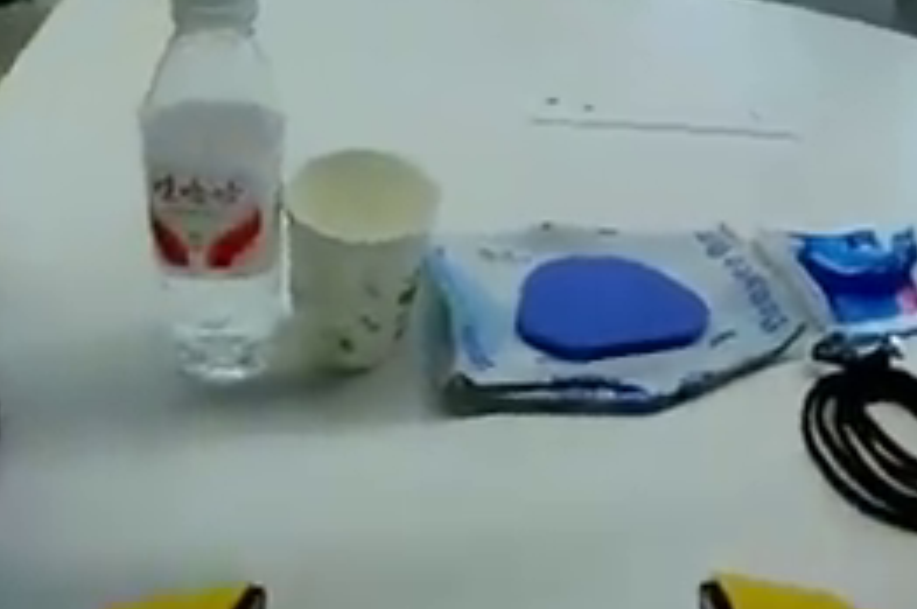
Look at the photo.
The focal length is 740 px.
Measured side to side, is the paper cup larger than 2 cm?
yes
I'd like the distance from the camera to the paper cup.
Its depth is about 30.9 cm.
How long do you think the paper cup is?
Maybe 9.5 cm.
